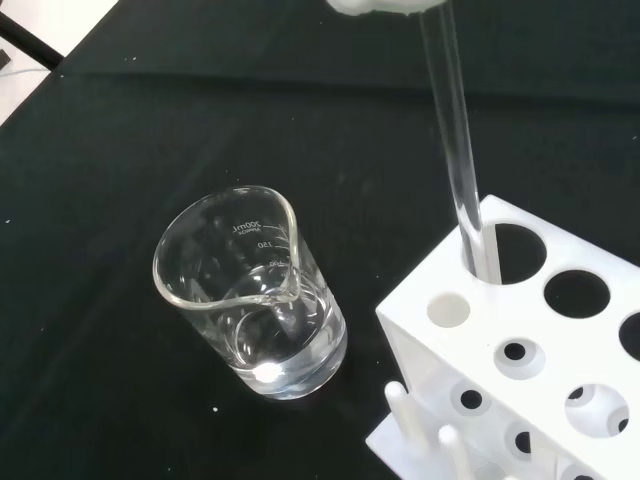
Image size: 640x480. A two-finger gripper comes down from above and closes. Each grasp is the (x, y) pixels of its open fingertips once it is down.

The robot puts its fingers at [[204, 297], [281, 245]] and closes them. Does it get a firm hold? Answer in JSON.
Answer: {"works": false, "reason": "too_narrow"}

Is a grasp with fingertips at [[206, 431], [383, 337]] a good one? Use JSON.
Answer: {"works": false, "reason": "misses"}

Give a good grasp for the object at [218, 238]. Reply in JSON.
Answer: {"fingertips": [[167, 334], [326, 227]]}

